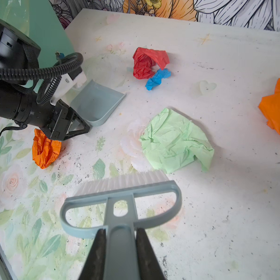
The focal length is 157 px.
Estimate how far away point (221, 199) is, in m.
0.254
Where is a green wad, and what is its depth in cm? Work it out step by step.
Pixel: (175, 140)
Endpoints: (146, 127), (208, 168)
Apparent span = √((208 − 146)² + (168 − 127)²) = 74 px
Actual span ≈ 13.3 cm
Depth = focal length × actual span ÷ apparent span = 157 × 13.3 ÷ 74 = 28.2 cm
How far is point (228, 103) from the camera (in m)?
0.306
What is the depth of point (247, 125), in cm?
28.1
